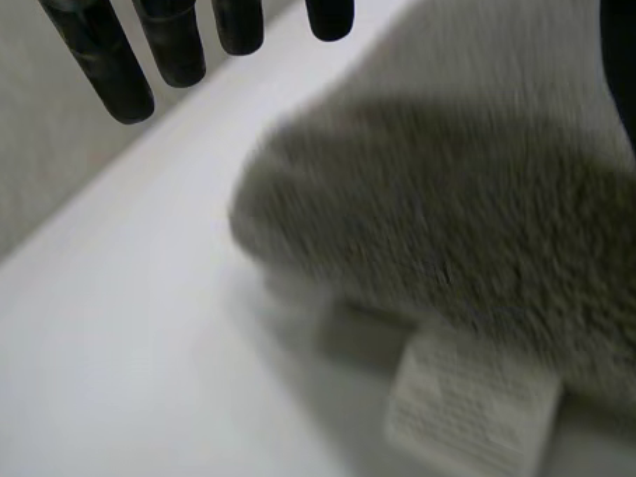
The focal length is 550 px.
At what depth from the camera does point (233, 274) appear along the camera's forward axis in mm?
283

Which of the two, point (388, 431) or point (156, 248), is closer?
point (388, 431)

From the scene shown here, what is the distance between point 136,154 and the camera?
58.4cm

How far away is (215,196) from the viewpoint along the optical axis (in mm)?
367

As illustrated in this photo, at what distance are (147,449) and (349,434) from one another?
9.5 centimetres

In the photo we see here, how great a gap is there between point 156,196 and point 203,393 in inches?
9.63

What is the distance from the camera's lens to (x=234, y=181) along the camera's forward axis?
0.364 meters

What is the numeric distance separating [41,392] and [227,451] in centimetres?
16.7

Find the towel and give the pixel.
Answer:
(527, 225)

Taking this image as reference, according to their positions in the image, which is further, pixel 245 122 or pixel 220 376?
pixel 245 122

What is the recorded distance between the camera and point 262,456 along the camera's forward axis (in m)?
0.188

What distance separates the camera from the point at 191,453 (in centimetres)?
20.9

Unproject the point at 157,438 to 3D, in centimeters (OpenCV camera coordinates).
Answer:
(-6.5, 8.1, 22.5)

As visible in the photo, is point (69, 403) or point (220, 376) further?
point (69, 403)

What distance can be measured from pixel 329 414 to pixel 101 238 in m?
0.319

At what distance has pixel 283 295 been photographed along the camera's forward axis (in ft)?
0.810

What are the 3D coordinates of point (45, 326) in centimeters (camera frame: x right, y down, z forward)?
(-18.4, 6.0, 37.9)

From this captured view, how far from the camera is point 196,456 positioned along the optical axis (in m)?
0.206
